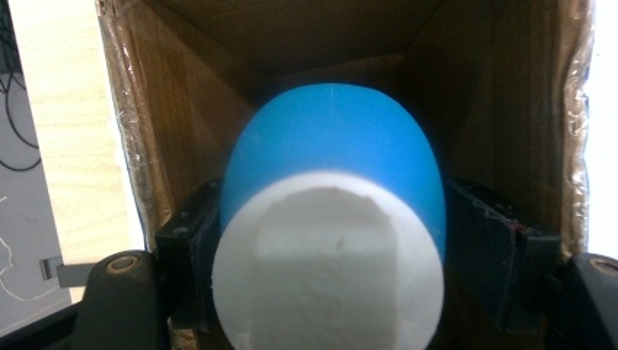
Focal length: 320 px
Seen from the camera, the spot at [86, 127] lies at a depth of 11 in.
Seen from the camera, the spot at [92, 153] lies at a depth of 11 in.
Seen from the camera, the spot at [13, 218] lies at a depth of 40 in.
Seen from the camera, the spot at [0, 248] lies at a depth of 41 in.
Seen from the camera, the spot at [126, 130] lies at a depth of 3 in.
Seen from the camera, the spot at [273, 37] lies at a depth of 5 in.
